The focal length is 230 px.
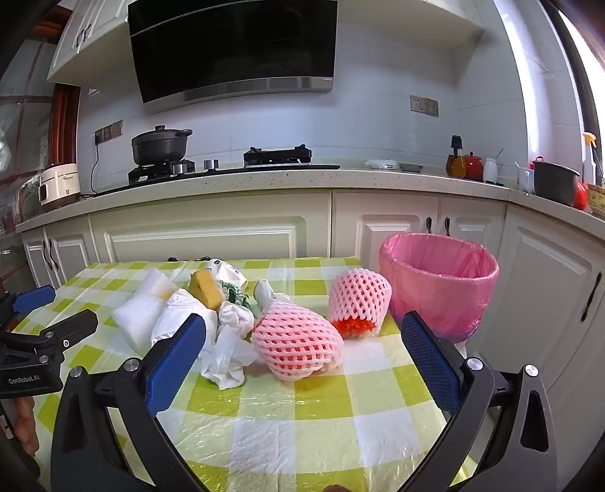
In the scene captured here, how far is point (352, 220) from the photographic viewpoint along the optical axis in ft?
1.793

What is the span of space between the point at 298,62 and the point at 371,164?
21.21 inches

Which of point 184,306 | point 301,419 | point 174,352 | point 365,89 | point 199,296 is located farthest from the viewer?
point 365,89

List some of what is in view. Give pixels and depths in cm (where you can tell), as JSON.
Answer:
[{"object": "pink liner", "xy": [439, 280], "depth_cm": 29.0}, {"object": "grey pot", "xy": [555, 181]}]

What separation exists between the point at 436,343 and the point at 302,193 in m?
0.470

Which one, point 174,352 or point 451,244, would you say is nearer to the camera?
point 174,352

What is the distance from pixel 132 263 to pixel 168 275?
185 millimetres

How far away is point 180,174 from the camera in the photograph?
569mm

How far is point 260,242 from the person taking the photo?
55.5cm

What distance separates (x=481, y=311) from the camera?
0.973 ft

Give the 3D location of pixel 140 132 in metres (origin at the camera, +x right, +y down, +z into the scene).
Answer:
(-0.877, -0.631, 0.904)

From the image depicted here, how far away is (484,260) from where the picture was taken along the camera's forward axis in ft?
1.192

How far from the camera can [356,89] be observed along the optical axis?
35.48 inches

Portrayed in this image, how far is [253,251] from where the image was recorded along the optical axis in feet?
1.843

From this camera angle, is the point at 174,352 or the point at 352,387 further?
the point at 352,387

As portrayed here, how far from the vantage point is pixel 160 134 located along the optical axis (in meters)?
0.612

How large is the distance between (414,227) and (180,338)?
1.958 ft

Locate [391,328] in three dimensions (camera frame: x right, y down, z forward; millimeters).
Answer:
(125, 111, 303)
